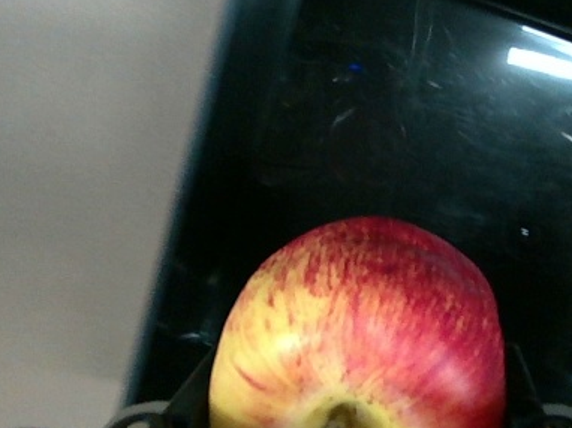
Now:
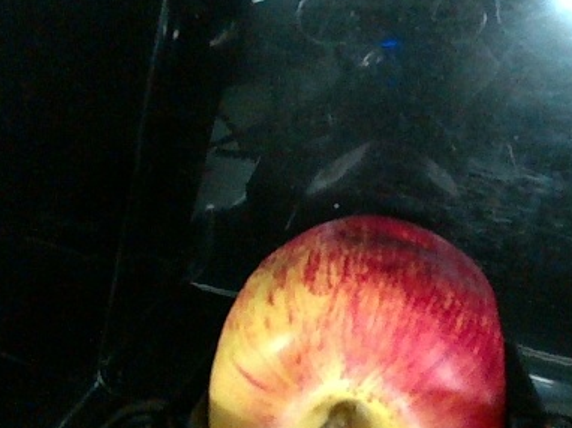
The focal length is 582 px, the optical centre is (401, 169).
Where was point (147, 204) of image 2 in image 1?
[245, 228]
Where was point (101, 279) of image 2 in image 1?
[212, 274]
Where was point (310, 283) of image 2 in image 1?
moved
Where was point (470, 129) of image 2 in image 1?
[439, 187]
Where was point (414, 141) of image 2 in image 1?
[406, 193]
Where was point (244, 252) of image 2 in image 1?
hidden
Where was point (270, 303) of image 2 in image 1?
moved
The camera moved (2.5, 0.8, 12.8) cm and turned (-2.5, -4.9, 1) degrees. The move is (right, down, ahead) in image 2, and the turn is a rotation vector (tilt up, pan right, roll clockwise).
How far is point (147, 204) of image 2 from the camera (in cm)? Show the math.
Match in image 1: (245, 228)
Lens distortion: small
Without the rotation = (245, 228) rotated by (2.5, 4.9, -1) degrees = (299, 204)
Disparity in x = 299 - 147 = 152 px
Pixels from centre = 299 - 401 = -102 px
Depth = (focal length * move right - pixels from centre * move ahead) / disparity = (582 * 2.5 - (-102) * 12.8) / 152 = (1455 - (-1305.6)) / 152 = 2760.6 / 152 = 18.2 cm
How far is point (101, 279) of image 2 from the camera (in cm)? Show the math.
Match in image 1: (212, 274)
Lens distortion: small
Without the rotation = (212, 274) rotated by (2.5, 4.9, -1) degrees = (268, 249)
Disparity in x = 268 - 101 = 167 px
Pixels from centre = 268 - 401 = -133 px
Depth = (focal length * move right - pixels from centre * move ahead) / disparity = (582 * 2.5 - (-133) * 12.8) / 167 = (1455 - (-1702.4)) / 167 = 3157.4 / 167 = 18.9 cm
